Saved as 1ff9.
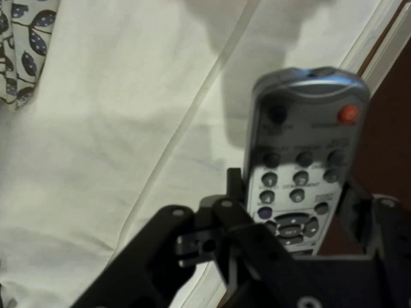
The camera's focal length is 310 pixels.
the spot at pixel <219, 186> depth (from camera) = 31 centimeters
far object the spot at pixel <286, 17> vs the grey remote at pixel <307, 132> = the spot at pixel <286, 17>
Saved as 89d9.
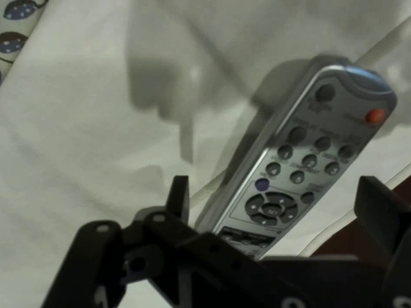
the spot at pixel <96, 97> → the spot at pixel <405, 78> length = 16 centimeters
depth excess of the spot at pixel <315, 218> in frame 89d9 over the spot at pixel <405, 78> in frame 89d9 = 6 centimeters
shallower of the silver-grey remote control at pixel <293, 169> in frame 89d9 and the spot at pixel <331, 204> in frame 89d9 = the silver-grey remote control at pixel <293, 169> in frame 89d9
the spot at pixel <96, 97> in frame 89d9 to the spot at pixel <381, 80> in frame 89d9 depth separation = 5 centimeters
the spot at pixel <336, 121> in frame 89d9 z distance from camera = 14 centimeters
